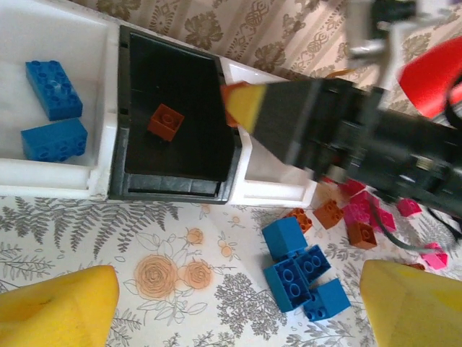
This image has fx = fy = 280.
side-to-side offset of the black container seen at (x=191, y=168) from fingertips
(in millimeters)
53 millimetres to the left.

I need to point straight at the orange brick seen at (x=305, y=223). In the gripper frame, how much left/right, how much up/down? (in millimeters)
89 millimetres to the right, 141 millimetres down.

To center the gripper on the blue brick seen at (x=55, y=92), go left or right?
Left.

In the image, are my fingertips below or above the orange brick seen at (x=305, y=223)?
Below.

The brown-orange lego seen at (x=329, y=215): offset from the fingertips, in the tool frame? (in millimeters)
132 millimetres to the right, 151 millimetres down, 259 millimetres forward.

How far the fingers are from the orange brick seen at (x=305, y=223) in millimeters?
279 millimetres.

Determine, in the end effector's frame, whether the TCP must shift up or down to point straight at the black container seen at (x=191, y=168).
Down.

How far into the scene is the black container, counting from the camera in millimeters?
336 millimetres.

